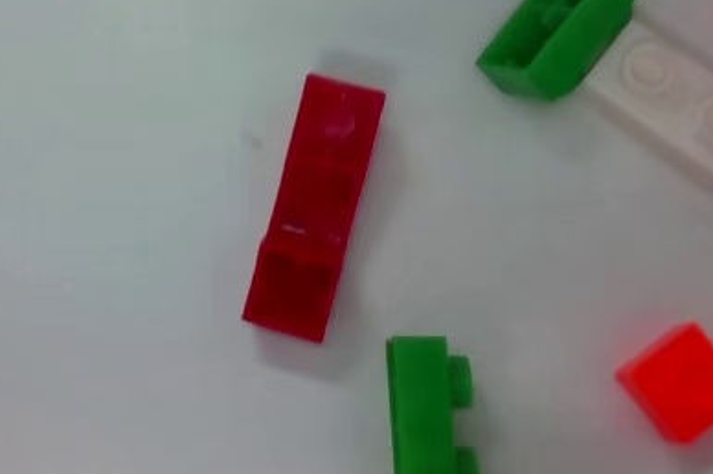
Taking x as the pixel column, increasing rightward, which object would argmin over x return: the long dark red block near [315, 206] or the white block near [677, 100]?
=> the long dark red block
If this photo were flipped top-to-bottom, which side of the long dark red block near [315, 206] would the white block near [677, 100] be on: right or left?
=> right
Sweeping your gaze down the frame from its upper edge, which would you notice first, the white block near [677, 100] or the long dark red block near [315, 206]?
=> the white block
